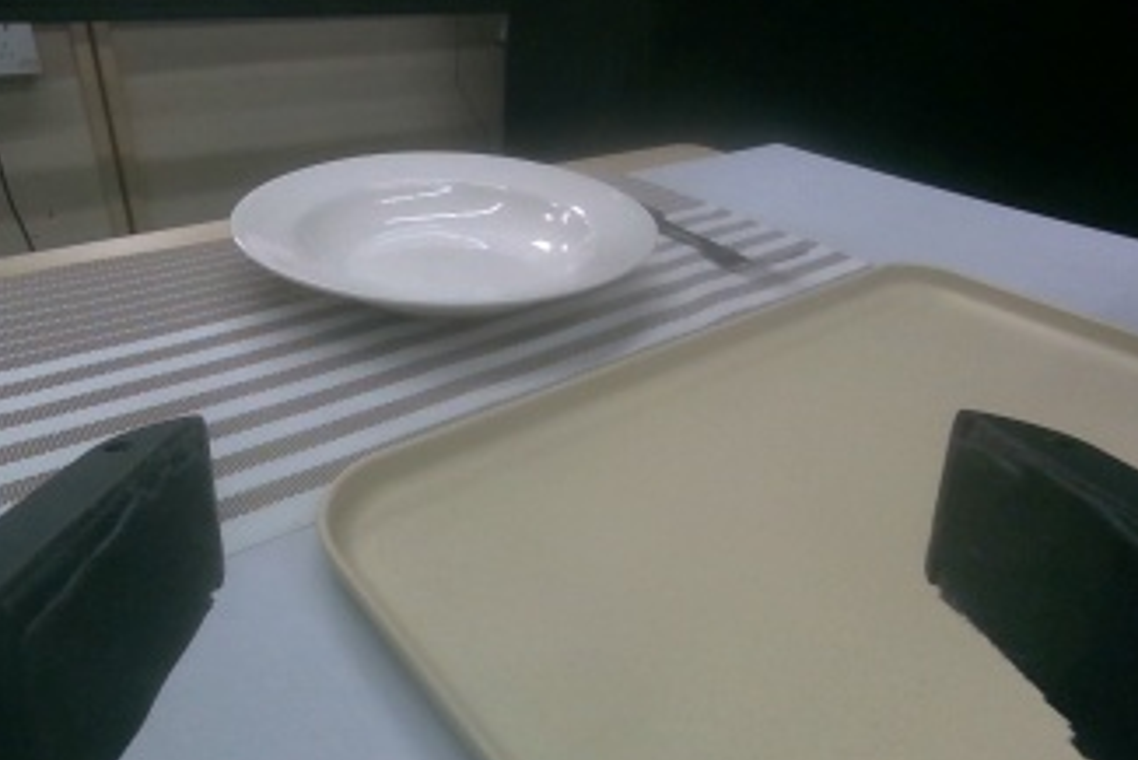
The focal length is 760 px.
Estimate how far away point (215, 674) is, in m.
0.189
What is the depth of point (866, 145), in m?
0.947
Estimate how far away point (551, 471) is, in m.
0.263
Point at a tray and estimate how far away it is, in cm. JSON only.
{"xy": [628, 558], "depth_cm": 22.9}
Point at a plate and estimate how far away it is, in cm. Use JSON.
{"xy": [421, 232], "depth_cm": 43.7}
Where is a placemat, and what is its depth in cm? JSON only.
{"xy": [103, 348], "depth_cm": 32.4}
